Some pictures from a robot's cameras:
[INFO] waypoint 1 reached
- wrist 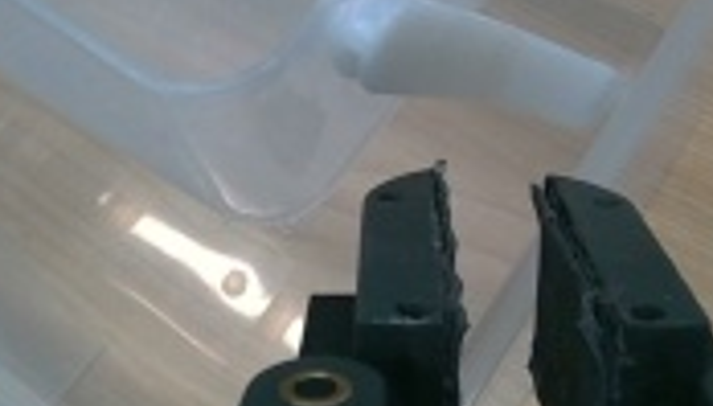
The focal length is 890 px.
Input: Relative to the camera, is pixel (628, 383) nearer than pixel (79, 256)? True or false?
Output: True
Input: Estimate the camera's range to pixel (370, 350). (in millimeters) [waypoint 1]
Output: 77 mm
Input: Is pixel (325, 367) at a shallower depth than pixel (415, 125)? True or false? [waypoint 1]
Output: True
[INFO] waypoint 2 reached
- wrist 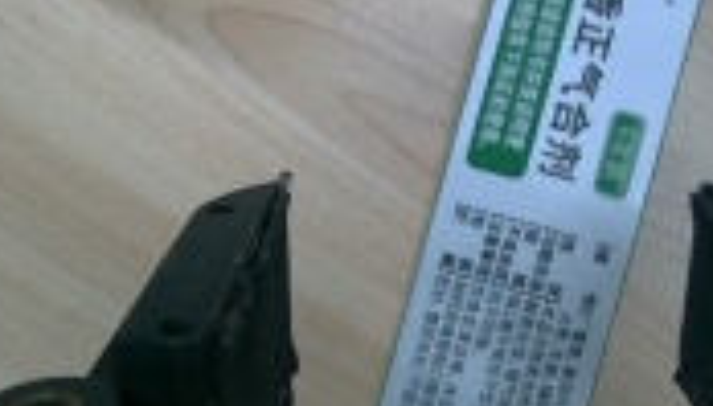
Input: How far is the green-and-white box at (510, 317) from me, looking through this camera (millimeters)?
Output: 117 mm
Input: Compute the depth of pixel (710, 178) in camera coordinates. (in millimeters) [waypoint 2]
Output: 206 mm
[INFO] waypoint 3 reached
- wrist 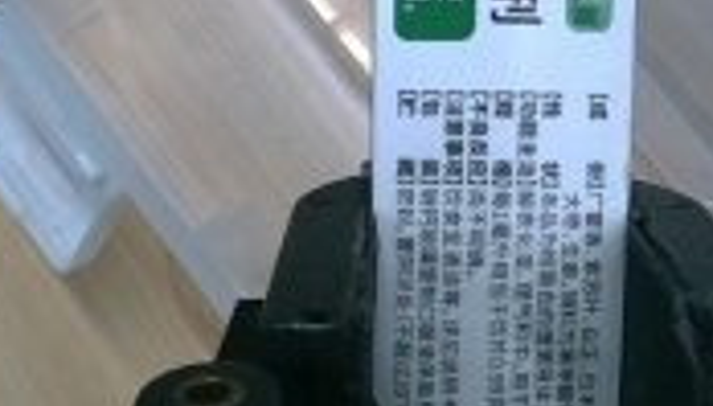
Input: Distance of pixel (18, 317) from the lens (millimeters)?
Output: 335 mm
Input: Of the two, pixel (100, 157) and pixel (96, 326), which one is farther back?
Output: Pixel (96, 326)
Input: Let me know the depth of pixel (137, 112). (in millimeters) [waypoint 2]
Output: 221 mm
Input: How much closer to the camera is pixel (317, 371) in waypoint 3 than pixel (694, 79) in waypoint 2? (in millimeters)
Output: 132 mm
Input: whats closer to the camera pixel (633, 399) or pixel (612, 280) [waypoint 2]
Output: Pixel (612, 280)
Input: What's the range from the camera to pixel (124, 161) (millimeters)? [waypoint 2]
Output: 220 mm
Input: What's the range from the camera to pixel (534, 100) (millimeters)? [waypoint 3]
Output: 93 mm
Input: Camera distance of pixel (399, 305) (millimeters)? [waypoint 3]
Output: 97 mm
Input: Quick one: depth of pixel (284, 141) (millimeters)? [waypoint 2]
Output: 217 mm
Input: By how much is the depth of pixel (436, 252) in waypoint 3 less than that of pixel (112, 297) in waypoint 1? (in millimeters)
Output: 137 mm
